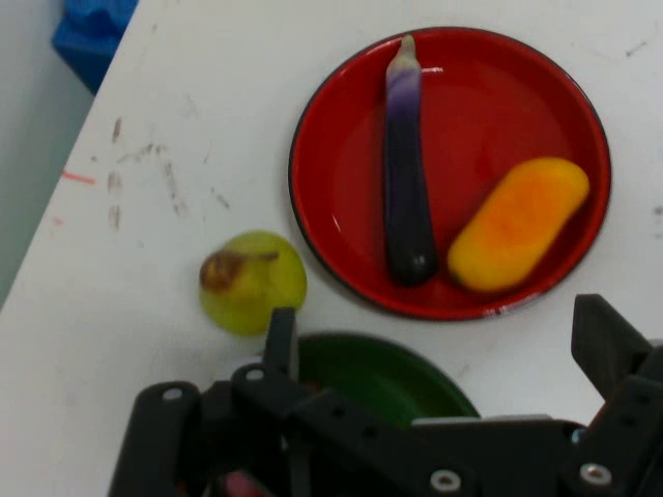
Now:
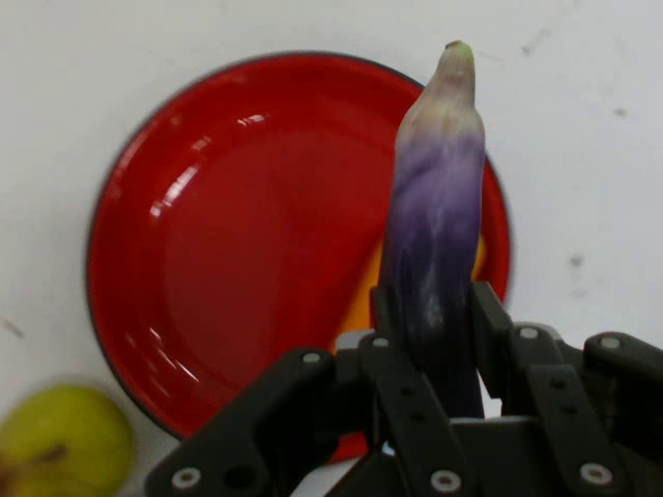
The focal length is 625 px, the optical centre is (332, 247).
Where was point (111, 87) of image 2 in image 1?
[316, 49]
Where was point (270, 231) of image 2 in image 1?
[421, 156]
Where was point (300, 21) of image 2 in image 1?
[460, 18]
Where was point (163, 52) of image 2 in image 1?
[356, 29]
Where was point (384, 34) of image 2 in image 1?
[522, 32]
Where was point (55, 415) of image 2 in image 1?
[267, 240]
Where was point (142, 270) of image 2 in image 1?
[325, 171]
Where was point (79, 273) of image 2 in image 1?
[276, 171]
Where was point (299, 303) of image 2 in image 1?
[437, 209]
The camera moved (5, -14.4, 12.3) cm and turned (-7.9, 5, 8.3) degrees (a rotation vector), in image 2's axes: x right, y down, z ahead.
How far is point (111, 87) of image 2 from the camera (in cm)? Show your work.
Same point in image 1: (316, 49)
Lens distortion: small
Without the rotation = (316, 49) rotated by (7.9, -5, -8.3) degrees = (222, -44)
Shift in y = -44 − 87 = -131 px
Pixels from centre = -44 − 247 = -291 px
Depth = (focal length × move down − pixels from centre × move ahead) ÷ shift = (625 × (-14.4) − (-291) × 12.3) ÷ (-131) = (-9000 − (-3579.3)) ÷ (-131) = -5420.7 ÷ (-131) = 41.4 cm
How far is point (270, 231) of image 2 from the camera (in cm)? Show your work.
Same point in image 1: (421, 156)
Lens distortion: small
Without the rotation = (421, 156) rotated by (7.9, -5, -8.3) degrees = (347, 59)
Shift in y = 59 − 231 = -172 px
Pixels from centre = 59 − 247 = -188 px
Depth = (focal length × move down − pixels from centre × move ahead) ÷ shift = (625 × (-14.4) − (-188) × 12.3) ÷ (-172) = (-9000 − (-2312.4)) ÷ (-172) = -6687.6 ÷ (-172) = 38.9 cm
